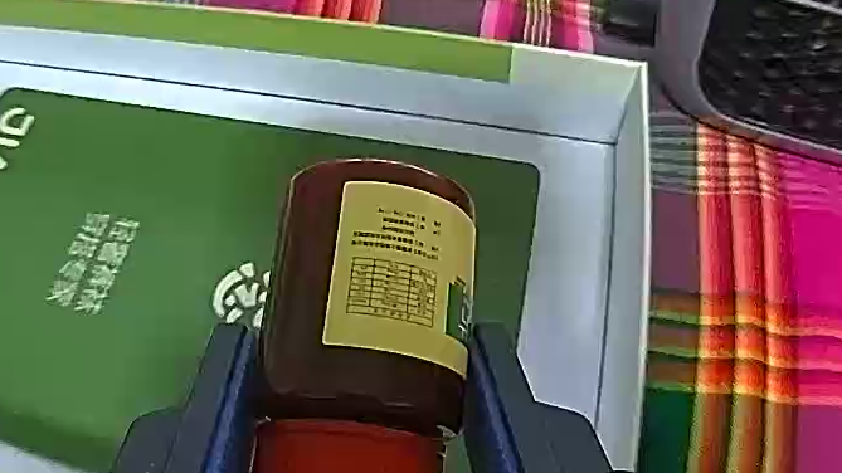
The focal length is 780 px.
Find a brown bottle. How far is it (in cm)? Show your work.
Location: (373, 272)
Edge pixels: (262, 345), (465, 365)
Apparent span = √((465 − 262)² + (365 − 345)²) = 204 px
True span ≈ 2.8 cm
Distance from the camera = focal length × true span / apparent span = 780 × 2.8 / 204 = 10.7 cm
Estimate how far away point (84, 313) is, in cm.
20.1
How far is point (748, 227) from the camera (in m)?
0.204
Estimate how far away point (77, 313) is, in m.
0.201
